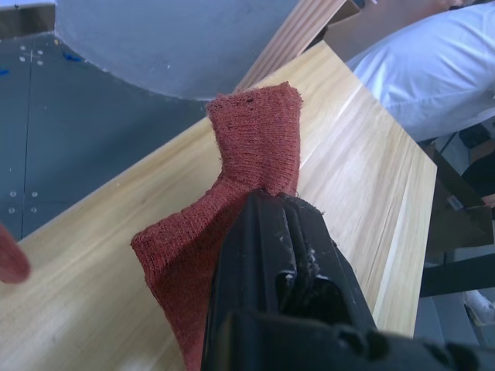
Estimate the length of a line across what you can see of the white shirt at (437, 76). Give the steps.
Physical size ≈ 29.2 cm
Edges: (417, 22), (457, 130)
Size in the image = √((457 − 417)² + (130 − 22)²) = 115 px
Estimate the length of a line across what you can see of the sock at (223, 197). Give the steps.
Physical size ≈ 8.9 cm
Edges: (163, 308), (286, 82)
Size in the image = √((286 − 163)² + (308 − 82)²) = 257 px
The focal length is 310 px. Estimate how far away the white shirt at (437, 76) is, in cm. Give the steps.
Depth = focal length × physical size ÷ size in the image = 310 × 29.2 ÷ 115 = 78.7 cm
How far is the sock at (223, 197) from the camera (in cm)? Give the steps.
Depth = focal length × physical size ÷ size in the image = 310 × 8.9 ÷ 257 = 10.7 cm
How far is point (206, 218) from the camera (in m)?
0.10
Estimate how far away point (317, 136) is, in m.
0.33
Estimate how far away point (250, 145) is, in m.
0.11
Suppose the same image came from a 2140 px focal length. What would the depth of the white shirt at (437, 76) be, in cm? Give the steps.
Depth = focal length × physical size ÷ size in the image = 2140 × 29.2 ÷ 115 = 543.4 cm
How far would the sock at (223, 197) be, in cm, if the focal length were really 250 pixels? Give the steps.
Depth = focal length × physical size ÷ size in the image = 250 × 8.9 ÷ 257 = 8.7 cm
